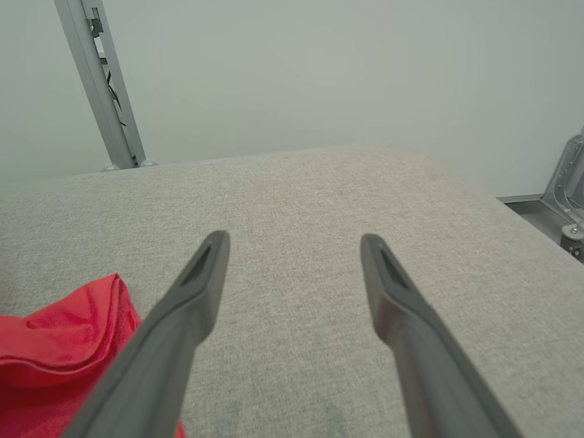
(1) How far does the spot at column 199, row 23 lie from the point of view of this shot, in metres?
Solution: ~0.528 m.
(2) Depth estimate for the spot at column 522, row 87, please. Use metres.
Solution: ~0.646 m.
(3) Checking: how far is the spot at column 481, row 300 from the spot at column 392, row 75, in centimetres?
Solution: ~53.1 cm.
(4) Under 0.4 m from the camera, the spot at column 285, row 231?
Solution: Yep.
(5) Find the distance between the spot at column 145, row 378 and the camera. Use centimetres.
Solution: ~6.0 cm.
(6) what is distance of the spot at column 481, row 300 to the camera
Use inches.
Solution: ~8.0 in.
